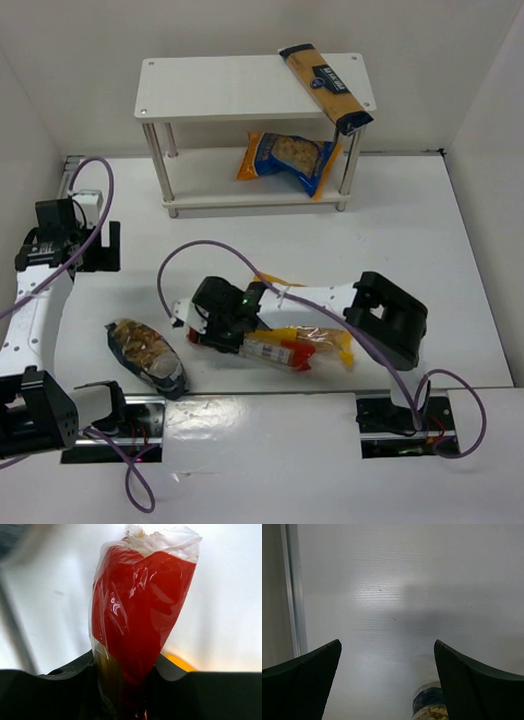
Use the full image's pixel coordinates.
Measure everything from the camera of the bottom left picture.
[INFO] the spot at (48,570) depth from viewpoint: 13.7 cm
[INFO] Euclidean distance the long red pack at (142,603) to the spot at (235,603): 11.5 cm
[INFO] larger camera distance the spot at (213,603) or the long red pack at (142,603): the spot at (213,603)
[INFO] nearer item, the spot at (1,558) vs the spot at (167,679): the spot at (167,679)
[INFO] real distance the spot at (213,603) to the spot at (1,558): 17.9 cm
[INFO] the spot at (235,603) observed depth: 14.4 cm
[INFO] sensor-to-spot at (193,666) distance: 17.1 cm
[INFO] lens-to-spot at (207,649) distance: 16.3 cm
